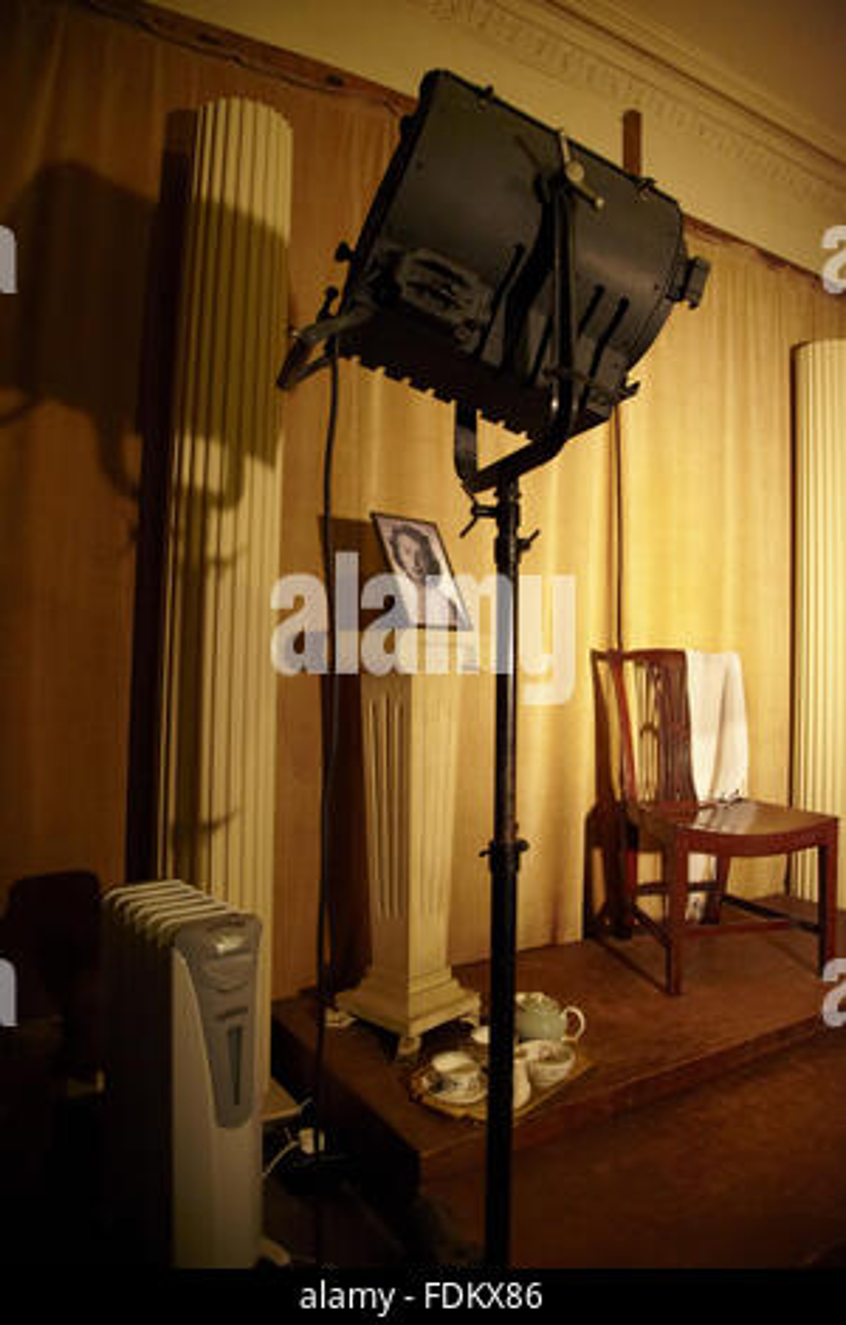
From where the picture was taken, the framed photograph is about 216cm away.
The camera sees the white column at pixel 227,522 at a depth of 194cm.
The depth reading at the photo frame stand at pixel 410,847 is 194cm.
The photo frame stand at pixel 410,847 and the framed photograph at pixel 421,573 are 67cm apart.
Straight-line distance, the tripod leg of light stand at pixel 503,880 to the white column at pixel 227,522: 108cm.
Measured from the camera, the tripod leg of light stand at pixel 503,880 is 124cm away.
